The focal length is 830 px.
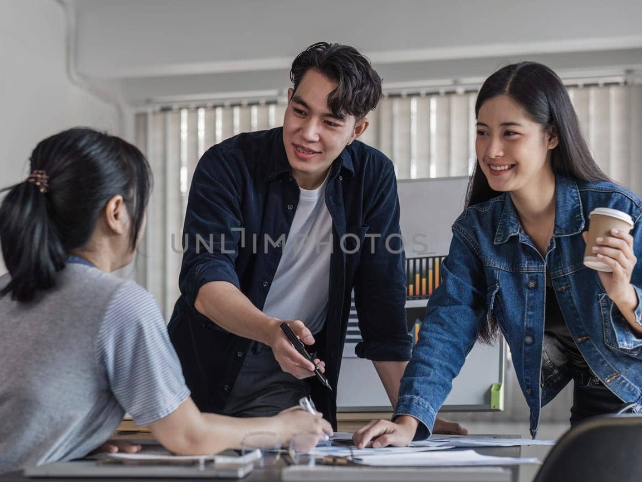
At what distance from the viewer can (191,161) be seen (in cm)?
538

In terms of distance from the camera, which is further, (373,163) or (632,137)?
(632,137)

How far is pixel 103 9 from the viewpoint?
474cm

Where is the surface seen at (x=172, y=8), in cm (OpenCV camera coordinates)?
(-84, -132, 467)

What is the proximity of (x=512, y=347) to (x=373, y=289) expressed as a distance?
1.56 ft

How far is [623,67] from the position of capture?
4.78 m

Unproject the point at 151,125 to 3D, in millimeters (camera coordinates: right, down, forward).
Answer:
(-1117, -761, 5431)

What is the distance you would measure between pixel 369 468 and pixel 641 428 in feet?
1.18

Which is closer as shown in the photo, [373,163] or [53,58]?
[373,163]

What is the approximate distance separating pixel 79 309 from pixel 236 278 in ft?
2.48

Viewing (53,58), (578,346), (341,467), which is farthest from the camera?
(53,58)

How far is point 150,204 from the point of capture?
17.6ft

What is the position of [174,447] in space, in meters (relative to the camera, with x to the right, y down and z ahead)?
(-0.21, 0.30, 1.20)

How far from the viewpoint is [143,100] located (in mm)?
5422

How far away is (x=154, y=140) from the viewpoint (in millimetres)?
5428

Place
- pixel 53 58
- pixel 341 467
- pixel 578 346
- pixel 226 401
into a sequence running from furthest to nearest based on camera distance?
pixel 53 58
pixel 226 401
pixel 578 346
pixel 341 467

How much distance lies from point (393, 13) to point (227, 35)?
93 cm

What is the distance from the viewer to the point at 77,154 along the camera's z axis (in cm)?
128

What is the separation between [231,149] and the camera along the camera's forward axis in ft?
6.81

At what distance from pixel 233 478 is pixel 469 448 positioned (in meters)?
0.52

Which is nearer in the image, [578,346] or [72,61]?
[578,346]

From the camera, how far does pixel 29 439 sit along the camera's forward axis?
1.14 metres

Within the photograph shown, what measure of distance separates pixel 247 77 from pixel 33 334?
4277 mm
